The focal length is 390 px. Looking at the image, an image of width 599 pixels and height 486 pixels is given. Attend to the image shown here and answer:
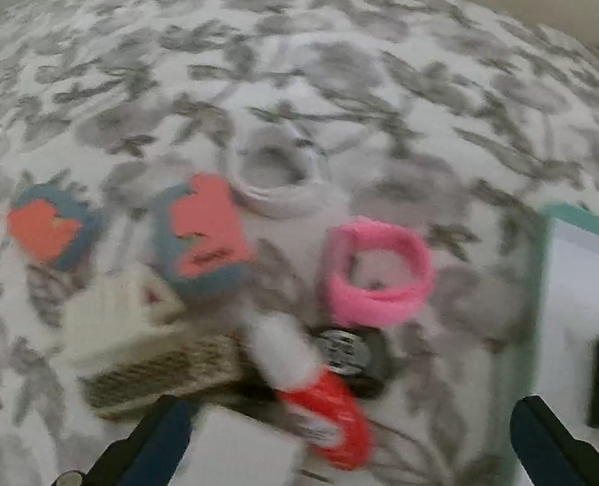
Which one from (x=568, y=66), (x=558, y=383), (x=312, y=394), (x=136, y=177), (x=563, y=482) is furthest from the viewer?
(x=568, y=66)

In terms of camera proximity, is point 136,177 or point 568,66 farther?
point 568,66

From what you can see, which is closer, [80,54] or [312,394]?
[312,394]

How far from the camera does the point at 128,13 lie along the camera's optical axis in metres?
0.357

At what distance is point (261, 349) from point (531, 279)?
150 millimetres

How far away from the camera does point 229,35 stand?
30.4 centimetres

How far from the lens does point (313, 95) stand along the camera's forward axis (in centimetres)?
25.6

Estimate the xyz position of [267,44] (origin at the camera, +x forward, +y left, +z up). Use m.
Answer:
(0.291, 0.030, 0.163)

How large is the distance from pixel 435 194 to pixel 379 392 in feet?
0.383

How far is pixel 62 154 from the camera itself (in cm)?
25.1

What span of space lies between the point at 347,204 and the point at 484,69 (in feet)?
0.597

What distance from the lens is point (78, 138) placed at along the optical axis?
0.256 meters

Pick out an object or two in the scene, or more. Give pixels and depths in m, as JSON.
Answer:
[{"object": "floral cloth", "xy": [286, 61], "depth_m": 0.277}, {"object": "red tube", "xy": [324, 411], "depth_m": 0.128}, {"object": "tray", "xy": [533, 310], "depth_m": 0.158}]

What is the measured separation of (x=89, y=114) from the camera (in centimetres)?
27.0

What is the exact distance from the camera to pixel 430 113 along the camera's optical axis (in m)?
0.245

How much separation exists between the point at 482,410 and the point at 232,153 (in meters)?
0.186

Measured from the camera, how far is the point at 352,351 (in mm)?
150

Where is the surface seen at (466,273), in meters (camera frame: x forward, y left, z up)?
(0.189, -0.086, -0.015)
